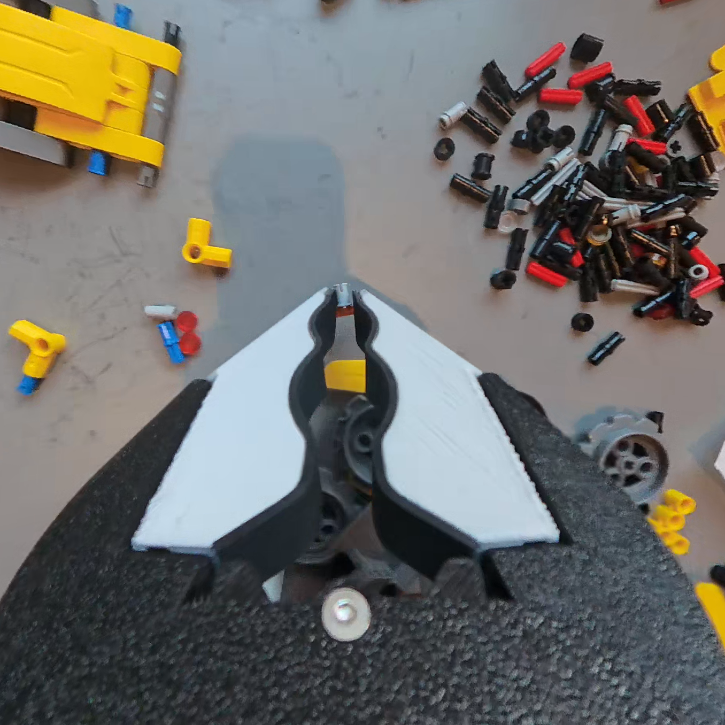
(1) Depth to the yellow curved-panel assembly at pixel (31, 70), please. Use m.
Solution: 0.124
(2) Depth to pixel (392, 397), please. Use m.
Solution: 0.095
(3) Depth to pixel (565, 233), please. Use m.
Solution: 0.168
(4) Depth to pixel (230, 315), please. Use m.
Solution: 0.163
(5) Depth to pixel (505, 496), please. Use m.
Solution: 0.073
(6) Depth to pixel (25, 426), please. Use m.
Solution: 0.160
